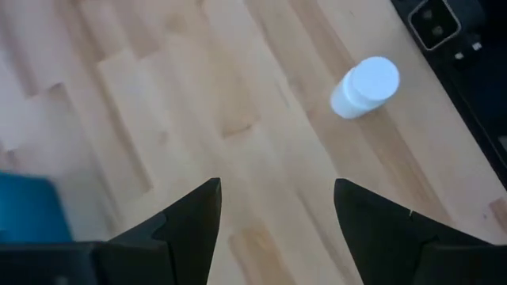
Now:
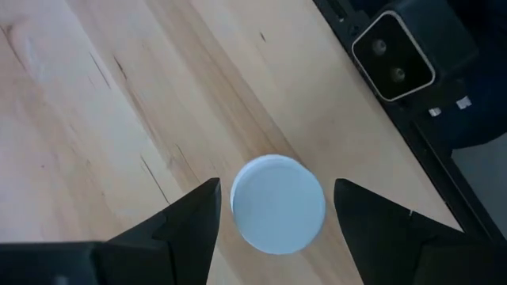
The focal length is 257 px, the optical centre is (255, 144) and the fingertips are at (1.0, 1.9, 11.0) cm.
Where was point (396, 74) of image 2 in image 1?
[437, 30]
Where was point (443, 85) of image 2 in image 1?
[464, 34]
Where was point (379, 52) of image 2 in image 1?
[427, 19]
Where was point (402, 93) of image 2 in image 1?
[438, 43]
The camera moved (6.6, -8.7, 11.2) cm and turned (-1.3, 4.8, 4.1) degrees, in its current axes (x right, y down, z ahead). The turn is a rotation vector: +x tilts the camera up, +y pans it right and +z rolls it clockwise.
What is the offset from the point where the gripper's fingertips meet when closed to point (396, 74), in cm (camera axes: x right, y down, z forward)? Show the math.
In image 1: (437, 30)
Lens distortion: too large to triangulate
Depth by eye ≈ 14.0 cm
Right of the camera = (x - centre x) × depth / focal length = (396 - 255) × 14.0 / 257 = 7.7 cm
Down from the camera = (y - centre y) × depth / focal length = (74 - 144) × 14.0 / 257 = -3.8 cm
From the fingertips = (right, down, depth) - fingertips = (7.7, -3.8, 14.0) - (1.0, 1.9, 11.0) = (6.7, -5.7, 3.0) cm
Would closing now pinch that exact spot? no
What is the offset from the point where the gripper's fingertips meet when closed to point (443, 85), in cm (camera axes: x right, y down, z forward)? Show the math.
In image 1: (464, 34)
Lens distortion: small
Without the rotation = (464, 34) rotated by (1.3, -4.8, -4.1) degrees = (424, 21)
Disparity in y = 21 - 85 = -64 px
Pixels from centre = 21 - 144 = -123 px
Depth = (focal length × move down - pixels from centre × move ahead) / disparity = (257 × (-8.7) - (-123) × 11.2) / (-64) = (-2235.9 - (-1377.6)) / (-64) = -858.3 / (-64) = 13.4 cm
Right of the camera = (x - centre x) × depth / focal length = (443 - 255) × 13.4 / 257 = 9.8 cm
Down from the camera = (y - centre y) × depth / focal length = (85 - 144) × 13.4 / 257 = -3.1 cm
From the fingertips = (right, down, depth) - fingertips = (9.8, -3.1, 13.4) - (1.0, 1.9, 11.0) = (8.8, -5.0, 2.4) cm
Would closing now pinch that exact spot? no
